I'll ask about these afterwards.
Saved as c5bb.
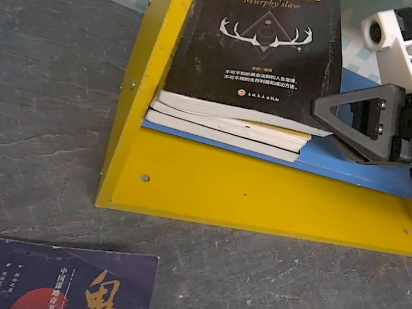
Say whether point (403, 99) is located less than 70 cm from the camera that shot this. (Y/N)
Y

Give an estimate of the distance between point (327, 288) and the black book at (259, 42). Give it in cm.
Approximately 31.9 cm.

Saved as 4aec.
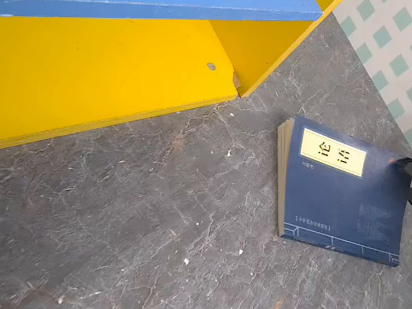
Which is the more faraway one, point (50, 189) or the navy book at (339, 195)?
The navy book at (339, 195), it's more distant.

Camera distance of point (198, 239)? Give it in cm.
That's 34.2 cm.

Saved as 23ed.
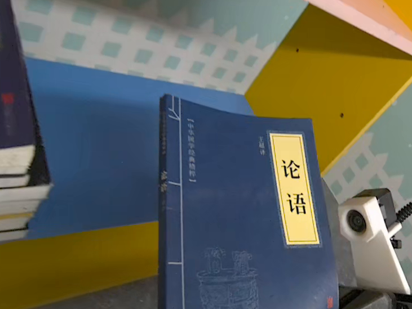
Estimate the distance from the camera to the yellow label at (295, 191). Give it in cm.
The depth is 29.3 cm.

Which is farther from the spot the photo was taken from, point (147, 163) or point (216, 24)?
Point (216, 24) lies farther out.

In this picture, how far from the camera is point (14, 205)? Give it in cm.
About 31.6 cm from the camera.

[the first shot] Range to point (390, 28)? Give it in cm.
Its depth is about 32.2 cm.

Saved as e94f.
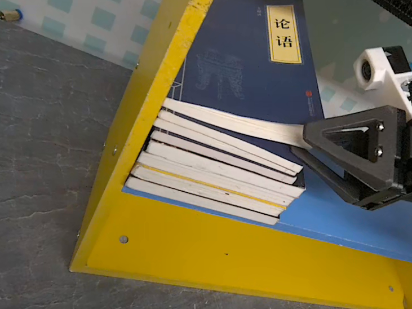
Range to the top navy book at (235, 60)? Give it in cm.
Looks like 36.9 cm.

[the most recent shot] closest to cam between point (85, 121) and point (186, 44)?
Should be point (186, 44).

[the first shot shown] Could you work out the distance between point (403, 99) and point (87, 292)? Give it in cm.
Just about 32.0 cm.

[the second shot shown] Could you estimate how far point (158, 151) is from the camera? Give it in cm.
The depth is 36.1 cm.

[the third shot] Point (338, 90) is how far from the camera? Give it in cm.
Roughly 49.8 cm from the viewpoint.

